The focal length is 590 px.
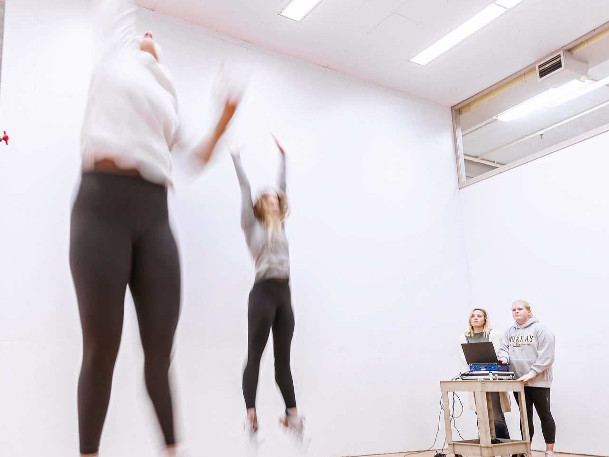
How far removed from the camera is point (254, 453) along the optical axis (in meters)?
3.59

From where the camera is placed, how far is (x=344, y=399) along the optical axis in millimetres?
5995

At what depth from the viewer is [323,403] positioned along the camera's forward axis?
584 centimetres

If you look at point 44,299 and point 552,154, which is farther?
point 552,154

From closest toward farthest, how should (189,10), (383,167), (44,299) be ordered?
(44,299), (189,10), (383,167)

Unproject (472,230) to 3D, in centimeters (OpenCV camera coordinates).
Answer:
(208, 3, 756)

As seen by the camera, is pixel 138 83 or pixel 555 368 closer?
pixel 138 83

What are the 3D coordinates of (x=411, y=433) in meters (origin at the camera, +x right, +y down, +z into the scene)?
(1.13, 2.20, 6.37)

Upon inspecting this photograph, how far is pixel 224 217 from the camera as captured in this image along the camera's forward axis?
5.65 meters

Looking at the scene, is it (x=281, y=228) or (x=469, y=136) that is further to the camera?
(x=469, y=136)

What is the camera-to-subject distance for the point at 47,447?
14.1ft

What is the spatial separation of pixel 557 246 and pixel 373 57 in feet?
9.50

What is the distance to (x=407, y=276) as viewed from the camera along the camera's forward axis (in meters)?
6.93

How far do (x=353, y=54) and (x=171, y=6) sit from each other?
2.08m

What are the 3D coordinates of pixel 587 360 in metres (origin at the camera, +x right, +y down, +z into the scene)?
(2.85, 1.34, 6.18)

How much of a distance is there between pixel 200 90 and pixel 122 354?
2698 mm

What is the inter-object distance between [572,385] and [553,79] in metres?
3.40

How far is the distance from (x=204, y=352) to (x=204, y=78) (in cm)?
272

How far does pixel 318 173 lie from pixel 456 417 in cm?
312

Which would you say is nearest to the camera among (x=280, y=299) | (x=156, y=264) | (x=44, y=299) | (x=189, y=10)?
(x=156, y=264)

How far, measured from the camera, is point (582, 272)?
6.34 m

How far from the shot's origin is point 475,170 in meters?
8.03

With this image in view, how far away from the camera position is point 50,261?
4657mm
